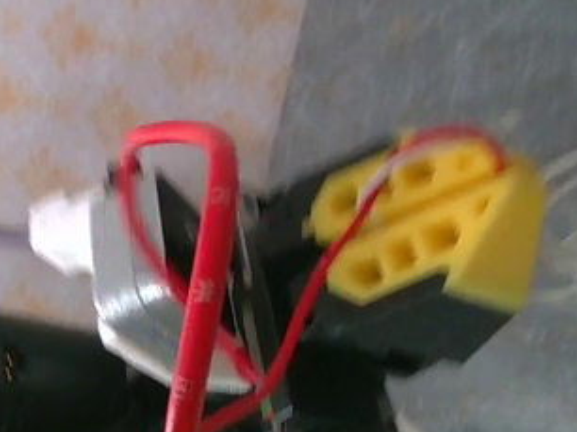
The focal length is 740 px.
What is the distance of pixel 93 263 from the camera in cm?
19.3

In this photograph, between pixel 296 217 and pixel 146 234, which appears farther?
pixel 296 217

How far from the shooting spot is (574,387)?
0.410m

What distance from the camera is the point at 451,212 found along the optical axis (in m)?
0.217

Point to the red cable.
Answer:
(189, 336)

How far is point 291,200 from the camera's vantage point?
0.248 meters

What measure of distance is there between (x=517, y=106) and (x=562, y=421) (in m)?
0.186

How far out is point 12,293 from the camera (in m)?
0.720

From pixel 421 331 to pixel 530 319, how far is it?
0.241 m

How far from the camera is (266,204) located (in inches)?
10.82

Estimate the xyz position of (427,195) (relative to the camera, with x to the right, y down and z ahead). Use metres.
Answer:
(0.040, -0.006, 0.224)

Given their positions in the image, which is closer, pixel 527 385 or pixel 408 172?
pixel 408 172

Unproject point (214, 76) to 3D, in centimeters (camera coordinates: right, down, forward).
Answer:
(-7.8, -14.5, 76.8)

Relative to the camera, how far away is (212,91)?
77.1 centimetres

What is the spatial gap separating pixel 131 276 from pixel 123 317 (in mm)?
13

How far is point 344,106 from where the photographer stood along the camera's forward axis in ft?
2.136

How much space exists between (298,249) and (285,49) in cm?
58.1

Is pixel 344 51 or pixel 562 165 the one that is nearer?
pixel 562 165
